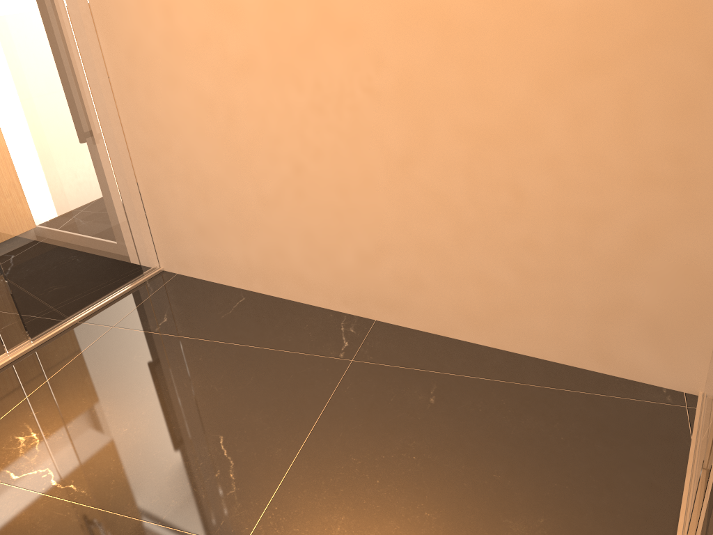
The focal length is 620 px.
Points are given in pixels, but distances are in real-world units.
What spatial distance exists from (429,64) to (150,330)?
1.90 metres

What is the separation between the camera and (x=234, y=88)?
2.84 metres

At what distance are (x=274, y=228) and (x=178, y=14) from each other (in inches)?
42.5

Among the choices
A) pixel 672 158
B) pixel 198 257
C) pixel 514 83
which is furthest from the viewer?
pixel 198 257

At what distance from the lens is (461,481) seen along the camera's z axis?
2088 millimetres

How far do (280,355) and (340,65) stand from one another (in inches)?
51.2

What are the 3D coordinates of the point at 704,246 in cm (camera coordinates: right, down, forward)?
(118, -7, 210)

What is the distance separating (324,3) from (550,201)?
1164 millimetres

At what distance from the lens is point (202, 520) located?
2.05 metres

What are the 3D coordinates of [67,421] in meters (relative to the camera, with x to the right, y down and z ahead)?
(-1.20, 0.64, 2.56)

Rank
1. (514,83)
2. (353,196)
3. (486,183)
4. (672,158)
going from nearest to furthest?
(672,158) < (514,83) < (486,183) < (353,196)

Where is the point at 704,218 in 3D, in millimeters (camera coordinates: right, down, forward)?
(1162, -164, 2058)

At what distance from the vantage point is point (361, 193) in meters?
2.73

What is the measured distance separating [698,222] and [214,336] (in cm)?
214

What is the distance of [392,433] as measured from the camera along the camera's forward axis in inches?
91.4

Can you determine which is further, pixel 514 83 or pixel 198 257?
pixel 198 257

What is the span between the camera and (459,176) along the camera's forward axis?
8.04ft

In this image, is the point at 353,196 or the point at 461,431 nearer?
the point at 461,431

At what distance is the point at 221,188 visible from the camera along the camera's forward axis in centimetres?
317

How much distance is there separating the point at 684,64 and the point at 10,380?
9.87 feet

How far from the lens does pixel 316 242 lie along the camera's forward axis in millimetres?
3003

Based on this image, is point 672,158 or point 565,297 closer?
point 672,158

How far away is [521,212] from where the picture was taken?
2387 millimetres
